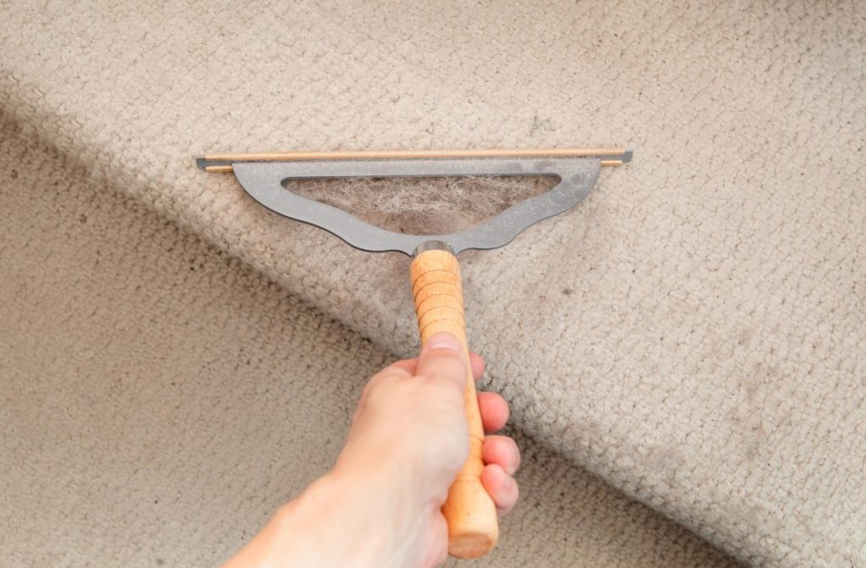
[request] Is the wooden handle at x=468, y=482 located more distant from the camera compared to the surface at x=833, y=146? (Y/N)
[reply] N
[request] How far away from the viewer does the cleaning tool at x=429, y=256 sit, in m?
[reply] I'd estimate 0.592 m.
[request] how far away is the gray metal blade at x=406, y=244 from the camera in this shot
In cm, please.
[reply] 60.4 cm or so.
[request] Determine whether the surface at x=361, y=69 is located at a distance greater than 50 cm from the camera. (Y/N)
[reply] Y
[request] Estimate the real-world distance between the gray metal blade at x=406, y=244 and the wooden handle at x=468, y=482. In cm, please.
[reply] Straight line: 12.9 cm.
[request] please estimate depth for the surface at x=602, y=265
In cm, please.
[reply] Looks like 65.0 cm.
